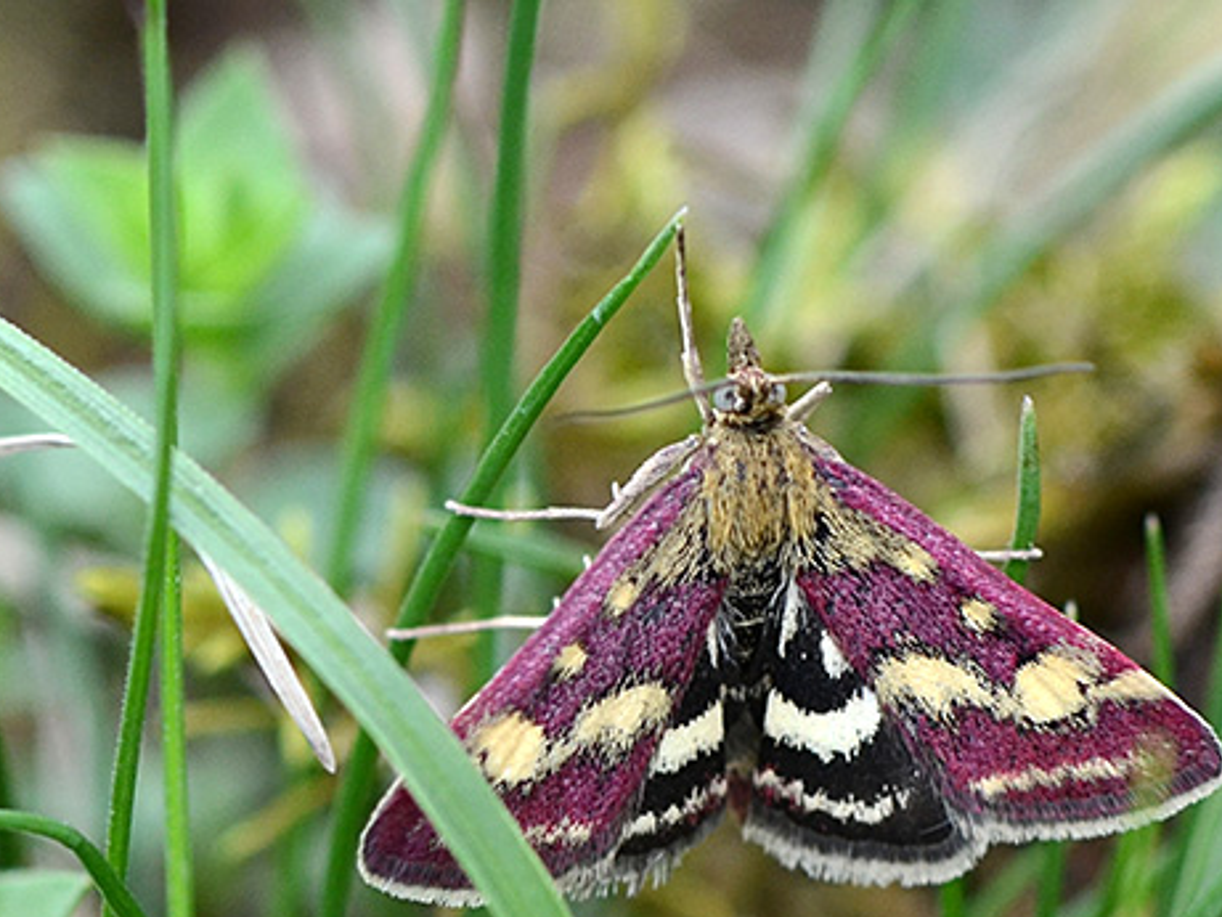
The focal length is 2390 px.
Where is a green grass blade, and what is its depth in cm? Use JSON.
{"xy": [414, 616], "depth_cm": 3.7}
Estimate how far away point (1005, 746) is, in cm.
3.9
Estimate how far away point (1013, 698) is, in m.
0.040
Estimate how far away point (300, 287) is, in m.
0.052
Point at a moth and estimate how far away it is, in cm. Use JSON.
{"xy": [796, 685], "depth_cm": 4.2}
